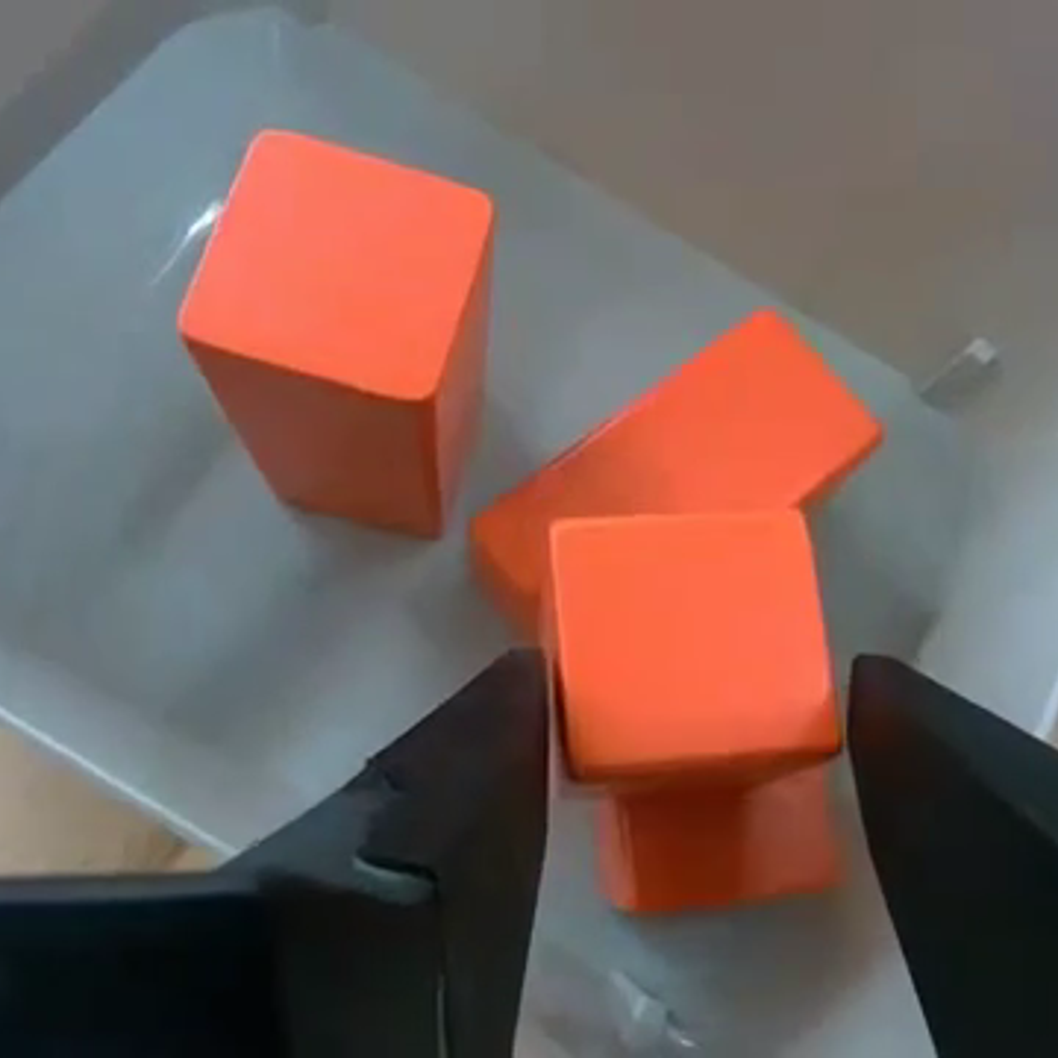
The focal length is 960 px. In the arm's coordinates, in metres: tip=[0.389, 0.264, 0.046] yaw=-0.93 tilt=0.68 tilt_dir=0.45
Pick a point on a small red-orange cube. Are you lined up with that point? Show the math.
Small red-orange cube: pixel (336, 304)
Spot straight below the gripper: (729, 703)
Gap right in the picture ≈ -0.048 m
Gap up in the picture ≈ 0.043 m
Picture right, in the arm's axes = (cos(yaw), sin(yaw)) = (cos(-0.93), sin(-0.93)) = (0.598, -0.802)
Picture up, in the arm's axes = (-sin(yaw), cos(yaw)) = (0.802, 0.598)
Move = gap right × picture right + gap up × picture up = -0.048 × (0.598, -0.802) + 0.043 × (0.802, 0.598) = (0.006, 0.064) m
New position = tip + move = (0.389, 0.264) + (0.006, 0.064) = (0.395, 0.328) m
Distance to move = √(0.006² + 0.064²) = 0.064 m
Lined up (within 0.02 m)? 0.064 ≥ 0.02, so no
